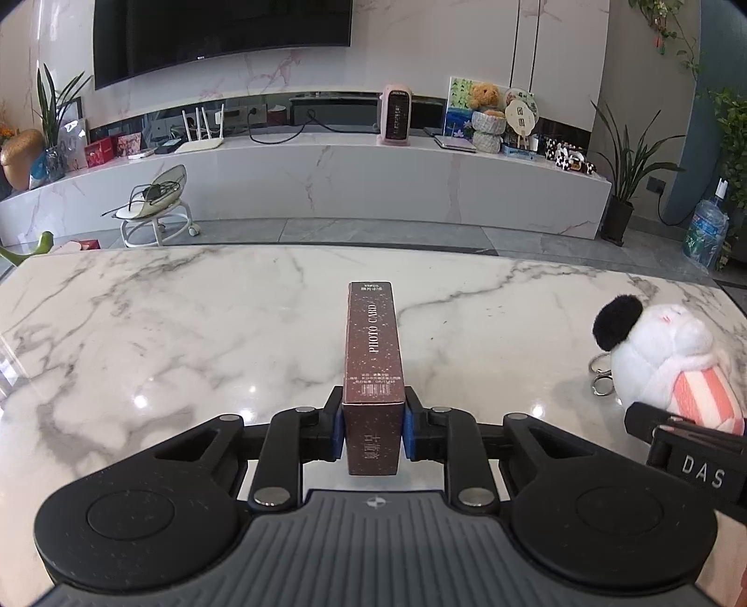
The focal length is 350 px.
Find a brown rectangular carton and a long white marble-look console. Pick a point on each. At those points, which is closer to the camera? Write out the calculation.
Brown rectangular carton: at (374, 386), depth: about 12.2 cm
Long white marble-look console: at (317, 173), depth: about 123.5 cm
Comparison: 12.2 < 123.5
Closer to the camera: brown rectangular carton
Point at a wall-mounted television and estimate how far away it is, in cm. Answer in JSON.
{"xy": [227, 30], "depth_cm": 94.3}
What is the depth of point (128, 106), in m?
1.158
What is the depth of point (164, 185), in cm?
101.7
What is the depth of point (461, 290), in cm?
31.0
